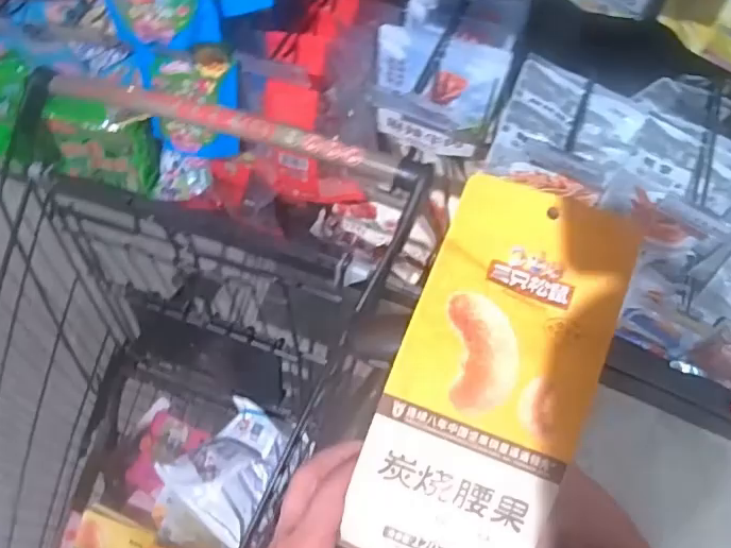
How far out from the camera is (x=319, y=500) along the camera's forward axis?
0.36 metres

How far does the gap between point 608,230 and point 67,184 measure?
1277mm

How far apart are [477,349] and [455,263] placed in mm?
53

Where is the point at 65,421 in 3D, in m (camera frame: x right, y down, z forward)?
(-0.444, 0.197, 0.878)

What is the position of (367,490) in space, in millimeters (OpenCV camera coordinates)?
(1, 120, 353)

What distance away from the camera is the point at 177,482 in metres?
0.85

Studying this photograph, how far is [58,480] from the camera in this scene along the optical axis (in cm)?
87.4

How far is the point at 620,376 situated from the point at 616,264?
1.11 metres

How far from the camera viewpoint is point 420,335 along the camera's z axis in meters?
0.37

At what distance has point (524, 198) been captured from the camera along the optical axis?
15.09 inches

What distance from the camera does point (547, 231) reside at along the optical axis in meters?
0.38

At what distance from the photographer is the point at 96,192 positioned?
4.568 ft

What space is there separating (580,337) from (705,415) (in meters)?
1.12

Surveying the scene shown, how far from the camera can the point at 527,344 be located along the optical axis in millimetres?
359

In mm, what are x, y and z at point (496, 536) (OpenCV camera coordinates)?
(72, 140, 330)

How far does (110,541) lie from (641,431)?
116.0 centimetres

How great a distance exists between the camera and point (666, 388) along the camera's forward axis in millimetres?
1294
